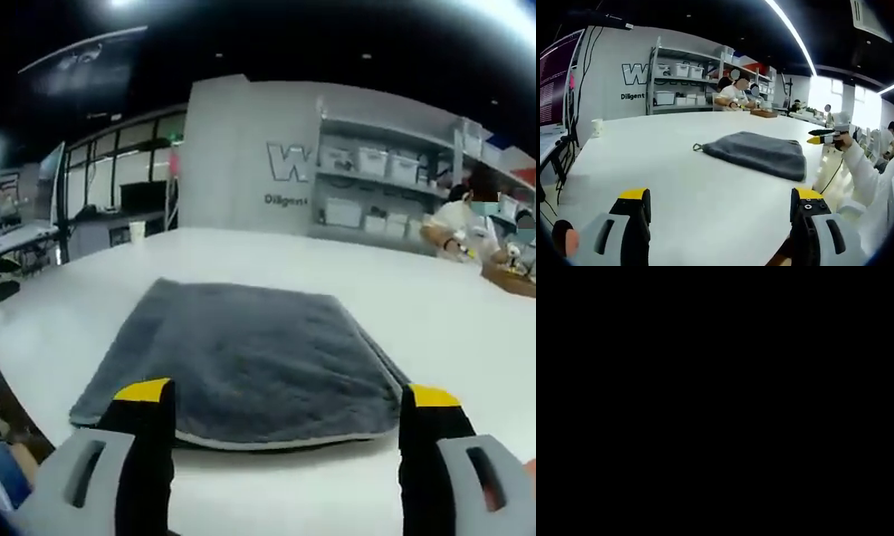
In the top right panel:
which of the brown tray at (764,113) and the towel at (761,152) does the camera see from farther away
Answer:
The brown tray
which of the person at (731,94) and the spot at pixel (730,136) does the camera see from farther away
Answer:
The person at (731,94)
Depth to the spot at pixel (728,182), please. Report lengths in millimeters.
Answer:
279 mm
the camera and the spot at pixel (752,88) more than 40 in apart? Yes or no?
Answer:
Yes
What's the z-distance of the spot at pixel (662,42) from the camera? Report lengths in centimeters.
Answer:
213 cm
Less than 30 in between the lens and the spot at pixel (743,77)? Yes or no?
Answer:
No
